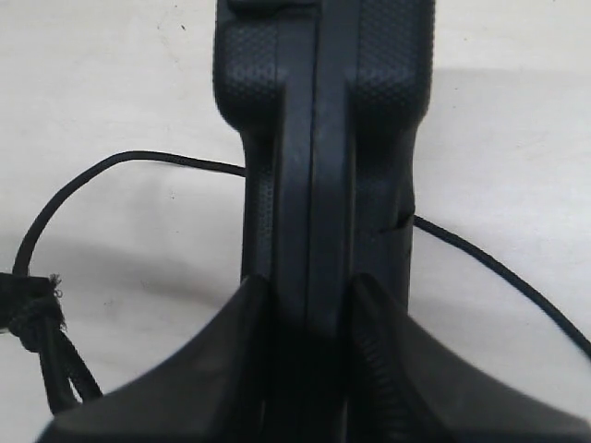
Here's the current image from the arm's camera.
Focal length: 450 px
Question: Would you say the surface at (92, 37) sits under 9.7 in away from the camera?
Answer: no

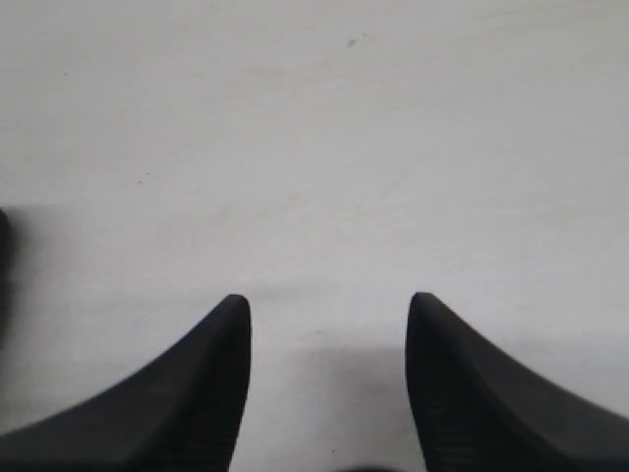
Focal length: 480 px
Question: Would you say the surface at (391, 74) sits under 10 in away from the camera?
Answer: yes

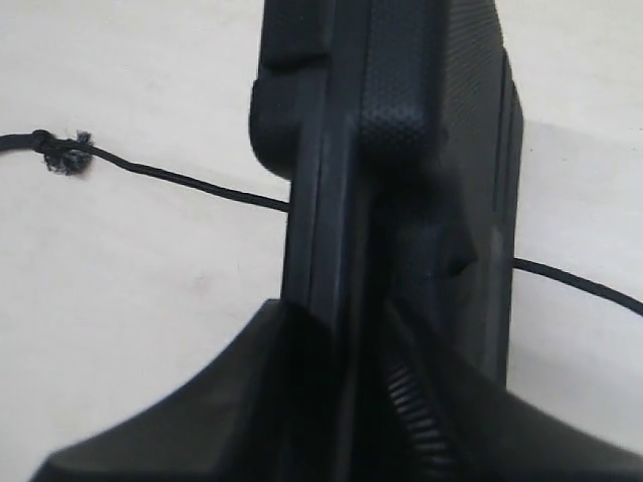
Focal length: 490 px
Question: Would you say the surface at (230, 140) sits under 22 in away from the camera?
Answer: yes

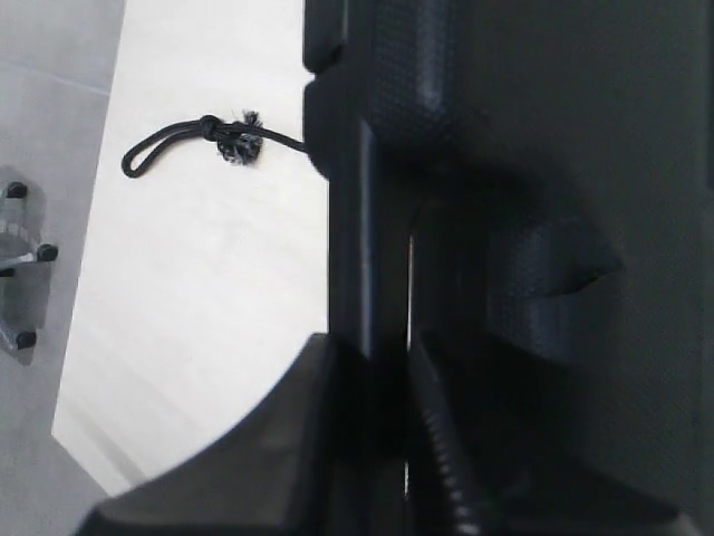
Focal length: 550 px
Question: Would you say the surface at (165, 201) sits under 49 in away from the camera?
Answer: yes

